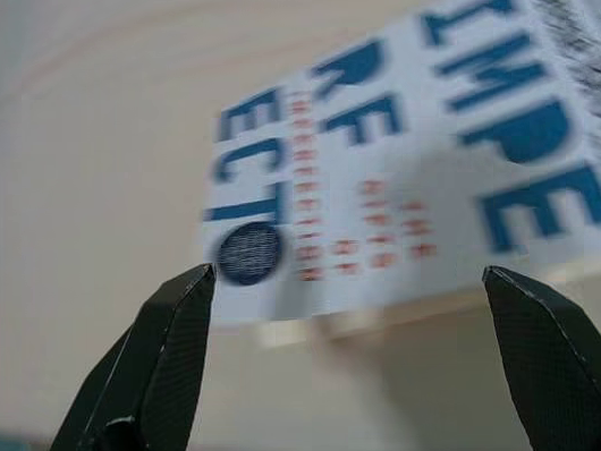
What depth does the camera see the surface at 157,313 at, in inches?
Answer:
The depth is 3.3 inches.
I want to know how far the surface at 381,130 is from the camera. In inches, please.
Answer:
7.9 inches or so.
How far from the camera would you say the surface at 346,380 is, in inches?
Answer:
The depth is 8.3 inches.
